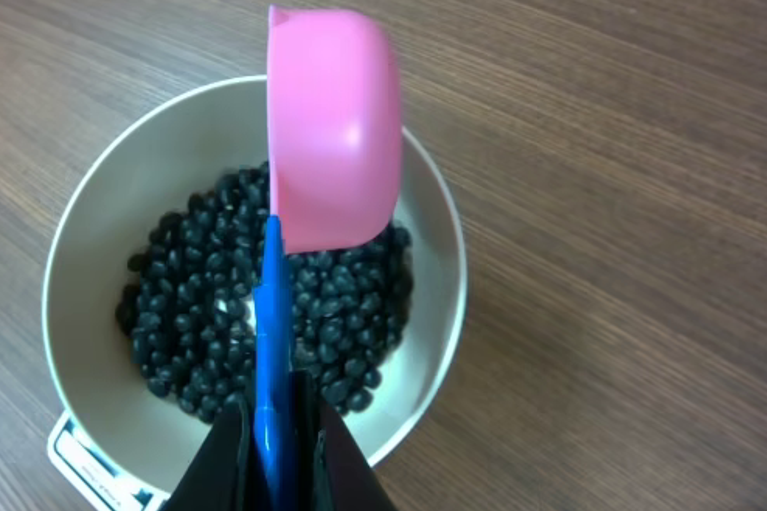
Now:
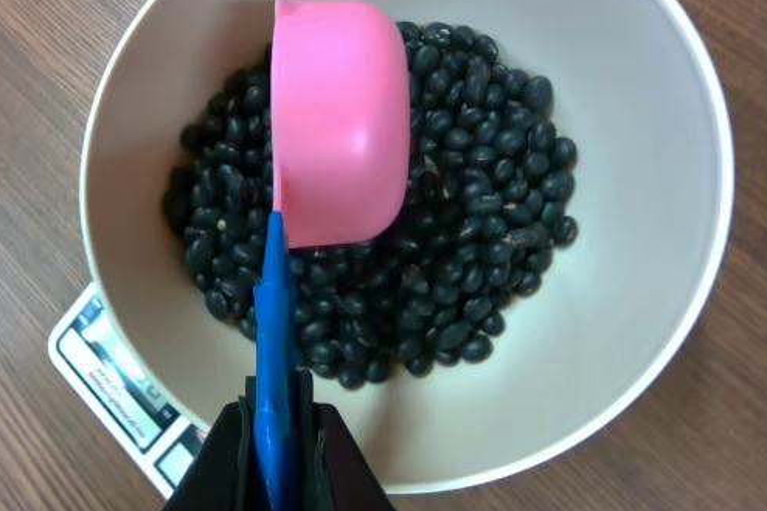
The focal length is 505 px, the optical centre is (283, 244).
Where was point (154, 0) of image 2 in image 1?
[85, 180]
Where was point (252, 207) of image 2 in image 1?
[180, 310]
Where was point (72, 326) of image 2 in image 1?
[65, 429]
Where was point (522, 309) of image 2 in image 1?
[394, 358]
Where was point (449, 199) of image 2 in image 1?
[324, 281]
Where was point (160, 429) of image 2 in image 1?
[142, 505]
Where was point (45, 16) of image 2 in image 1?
[30, 183]
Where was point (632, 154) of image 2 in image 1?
[425, 231]
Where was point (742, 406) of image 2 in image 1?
[608, 409]
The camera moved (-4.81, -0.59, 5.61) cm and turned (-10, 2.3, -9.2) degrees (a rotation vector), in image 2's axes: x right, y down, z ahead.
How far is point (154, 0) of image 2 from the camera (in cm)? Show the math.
In image 1: (85, 180)
Lens distortion: small
Corrected for the turn = (85, 180) rotated by (10, -2.3, 9.2) degrees = (73, 51)
Disparity in x = 73 - 154 = -81 px
Pixels from centre = 73 - 283 = -210 px
Depth = (focal length × move right - pixels from centre × move ahead) / disparity = (505 × (-4.81) - (-210) × 5.61) / (-81) = (-2429.05 - (-1178.1)) / (-81) = -1250.95 / (-81) = 15.4 cm
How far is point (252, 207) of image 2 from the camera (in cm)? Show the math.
In image 1: (180, 310)
Lens distortion: small
Corrected for the turn = (180, 310) rotated by (10, -2.3, 9.2) degrees = (157, 203)
Disparity in x = 157 - 252 = -95 px
Pixels from centre = 157 - 283 = -126 px
Depth = (focal length × move right - pixels from centre × move ahead) / disparity = (505 × (-4.81) - (-126) × 5.61) / (-95) = (-2429.05 - (-706.86)) / (-95) = -1722.19 / (-95) = 18.1 cm
